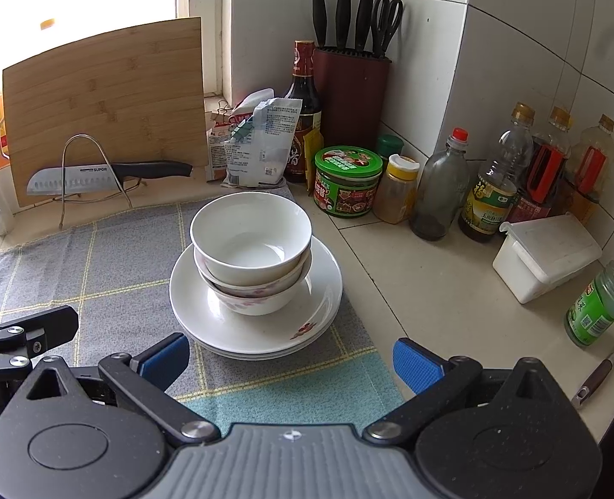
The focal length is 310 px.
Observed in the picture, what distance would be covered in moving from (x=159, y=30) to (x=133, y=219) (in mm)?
306

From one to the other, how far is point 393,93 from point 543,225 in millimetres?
337

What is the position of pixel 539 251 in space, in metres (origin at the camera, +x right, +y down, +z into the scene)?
(0.329, -0.001, 0.360)

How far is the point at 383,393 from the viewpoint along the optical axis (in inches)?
11.22

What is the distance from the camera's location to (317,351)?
0.317 meters

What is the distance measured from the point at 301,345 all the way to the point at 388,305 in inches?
5.46

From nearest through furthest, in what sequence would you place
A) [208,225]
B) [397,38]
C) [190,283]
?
[208,225]
[190,283]
[397,38]

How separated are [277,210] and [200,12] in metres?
0.472

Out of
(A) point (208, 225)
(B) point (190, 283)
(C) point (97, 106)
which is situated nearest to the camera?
(A) point (208, 225)

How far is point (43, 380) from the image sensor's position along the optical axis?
56mm

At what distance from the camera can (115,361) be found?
0.081m

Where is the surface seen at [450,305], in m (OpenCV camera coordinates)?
(0.187, 0.071, 0.378)

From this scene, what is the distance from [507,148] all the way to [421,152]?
142mm

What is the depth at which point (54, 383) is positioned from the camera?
0.195ft

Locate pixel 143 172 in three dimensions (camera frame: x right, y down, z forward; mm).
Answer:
(-247, -120, 429)

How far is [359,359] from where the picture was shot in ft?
1.026

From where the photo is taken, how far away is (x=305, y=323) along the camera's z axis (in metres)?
0.312

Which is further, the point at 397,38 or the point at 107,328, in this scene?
the point at 397,38

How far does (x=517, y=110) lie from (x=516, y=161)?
78 millimetres

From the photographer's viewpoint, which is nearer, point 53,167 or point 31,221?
point 53,167

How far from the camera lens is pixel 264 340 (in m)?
0.300

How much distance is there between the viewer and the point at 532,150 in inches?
14.39

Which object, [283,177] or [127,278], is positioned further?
[283,177]
